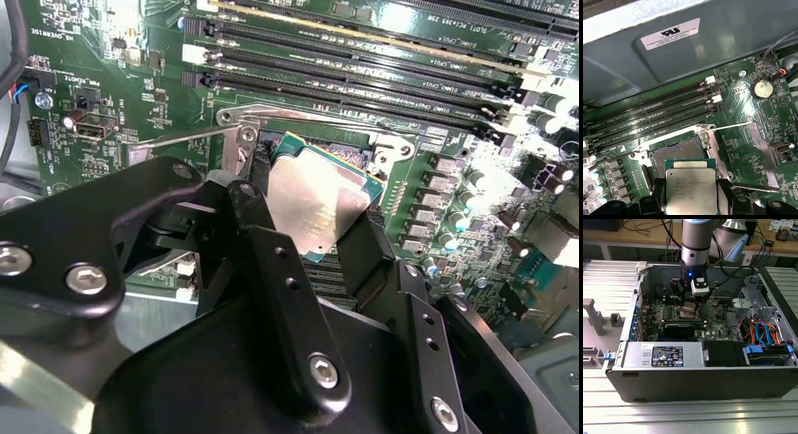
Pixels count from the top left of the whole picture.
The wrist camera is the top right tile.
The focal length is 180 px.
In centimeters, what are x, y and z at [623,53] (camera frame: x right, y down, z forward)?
(-3.6, -2.9, 9.2)

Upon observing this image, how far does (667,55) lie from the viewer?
11.8 centimetres

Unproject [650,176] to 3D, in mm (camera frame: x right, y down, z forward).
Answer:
(-44, 77, 193)

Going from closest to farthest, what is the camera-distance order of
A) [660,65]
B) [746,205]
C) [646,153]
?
1. [746,205]
2. [660,65]
3. [646,153]

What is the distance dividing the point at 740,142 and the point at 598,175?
160mm

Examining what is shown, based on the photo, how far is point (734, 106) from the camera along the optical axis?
0.20 m

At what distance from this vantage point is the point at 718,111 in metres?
0.20

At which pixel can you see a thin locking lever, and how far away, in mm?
[739,124], 200 mm

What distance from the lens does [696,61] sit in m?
0.16

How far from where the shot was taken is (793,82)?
8.68 inches

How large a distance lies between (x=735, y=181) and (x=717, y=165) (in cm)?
3.0

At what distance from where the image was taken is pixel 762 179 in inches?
7.87

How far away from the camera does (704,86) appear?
19.5cm

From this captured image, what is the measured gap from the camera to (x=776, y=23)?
0.14 metres

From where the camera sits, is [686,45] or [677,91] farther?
[677,91]

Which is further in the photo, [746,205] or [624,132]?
[624,132]

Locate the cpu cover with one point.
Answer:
(760, 147)

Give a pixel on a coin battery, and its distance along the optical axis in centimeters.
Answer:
(761, 88), 19.8 centimeters

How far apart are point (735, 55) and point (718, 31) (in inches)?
3.45

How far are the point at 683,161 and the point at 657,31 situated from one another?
104 mm
